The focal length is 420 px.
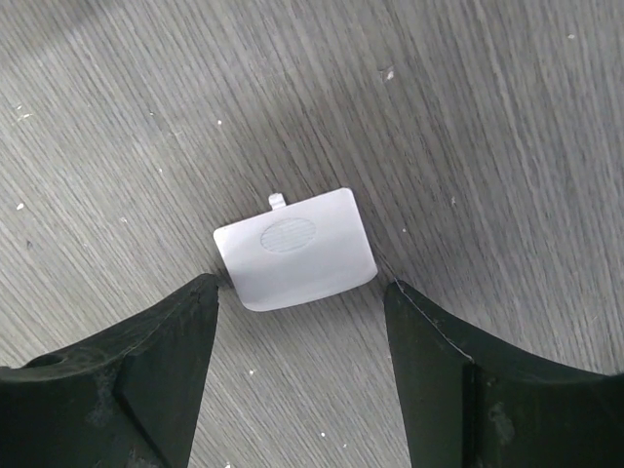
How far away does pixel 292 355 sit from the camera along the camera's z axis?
167 millimetres

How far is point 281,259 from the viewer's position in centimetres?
14.8

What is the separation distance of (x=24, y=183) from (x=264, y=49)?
0.094m

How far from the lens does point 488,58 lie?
120 millimetres

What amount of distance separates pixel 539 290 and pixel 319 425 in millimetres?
105

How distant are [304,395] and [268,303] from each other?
0.047 m

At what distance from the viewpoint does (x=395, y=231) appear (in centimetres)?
14.3

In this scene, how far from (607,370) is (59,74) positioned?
8.67 inches

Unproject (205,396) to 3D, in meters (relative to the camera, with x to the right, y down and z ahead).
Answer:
(-0.045, 0.069, 0.178)

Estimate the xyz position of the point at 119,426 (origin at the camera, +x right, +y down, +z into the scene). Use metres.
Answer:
(-0.033, 0.033, 0.071)

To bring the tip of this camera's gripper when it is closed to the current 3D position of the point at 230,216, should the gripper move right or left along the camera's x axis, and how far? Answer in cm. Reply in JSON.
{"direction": "left", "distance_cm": 2.3}

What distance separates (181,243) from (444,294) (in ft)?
0.313

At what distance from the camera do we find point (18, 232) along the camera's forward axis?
15.0 centimetres

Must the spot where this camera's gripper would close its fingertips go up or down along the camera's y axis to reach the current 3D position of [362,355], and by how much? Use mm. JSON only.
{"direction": "down", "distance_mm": 30}

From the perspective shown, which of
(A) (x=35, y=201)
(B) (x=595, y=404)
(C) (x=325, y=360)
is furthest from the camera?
(C) (x=325, y=360)

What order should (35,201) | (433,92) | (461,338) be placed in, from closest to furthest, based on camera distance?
(461,338) < (433,92) < (35,201)

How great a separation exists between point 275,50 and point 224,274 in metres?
0.078

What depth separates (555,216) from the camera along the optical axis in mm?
138

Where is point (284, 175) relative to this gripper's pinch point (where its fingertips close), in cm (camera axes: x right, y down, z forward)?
(-0.5, -3.6, -1.3)

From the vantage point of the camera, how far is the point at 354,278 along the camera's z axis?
0.495ft

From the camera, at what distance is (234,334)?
0.538 ft

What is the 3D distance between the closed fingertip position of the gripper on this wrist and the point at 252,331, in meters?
0.031

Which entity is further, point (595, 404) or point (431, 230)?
point (431, 230)

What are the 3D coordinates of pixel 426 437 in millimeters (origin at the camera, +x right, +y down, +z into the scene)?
(26, 47, 96)

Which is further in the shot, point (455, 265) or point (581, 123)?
point (455, 265)

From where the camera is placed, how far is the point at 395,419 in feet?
0.585
